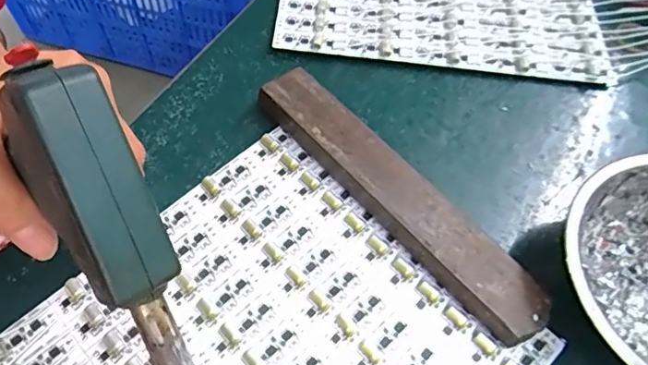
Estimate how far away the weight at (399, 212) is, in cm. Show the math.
Edges: (278, 78), (538, 332)
Actual size: about 21.1 cm
Apparent size = sqrt((538 - 278)^2 + (332 - 78)^2) = 363 px
Focal length: about 520 px
Distance from the camera = focal length * actual size / apparent size = 520 * 21.1 / 363 = 30.2 cm
